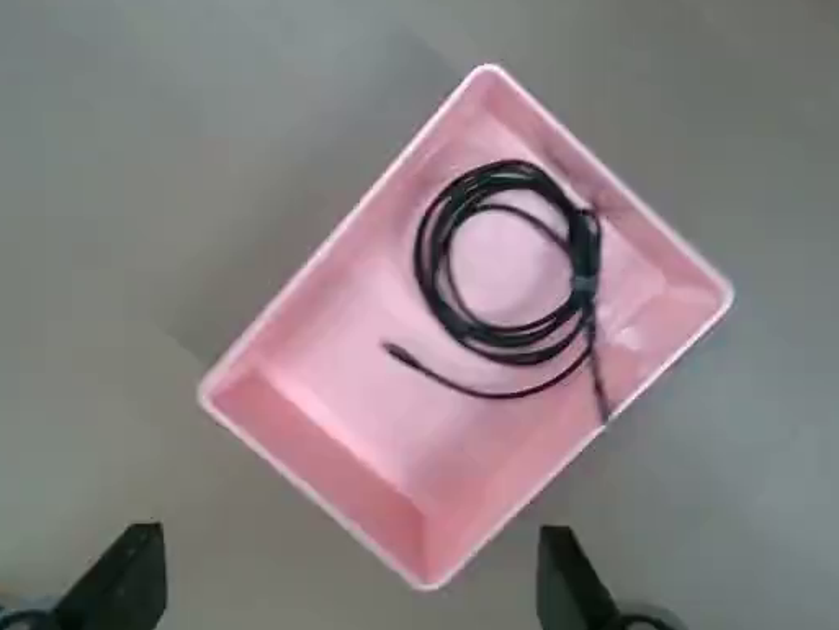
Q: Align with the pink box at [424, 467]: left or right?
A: right
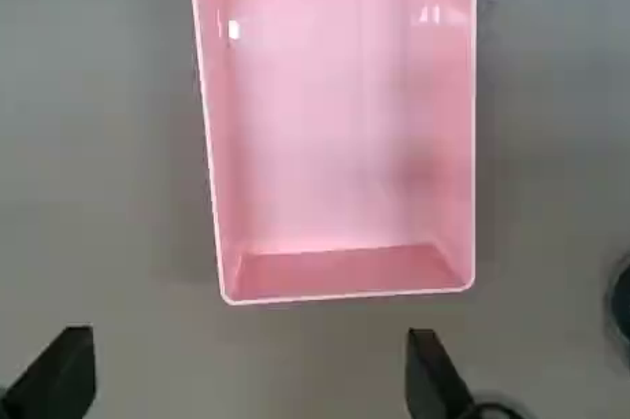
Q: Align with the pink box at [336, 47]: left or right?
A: right
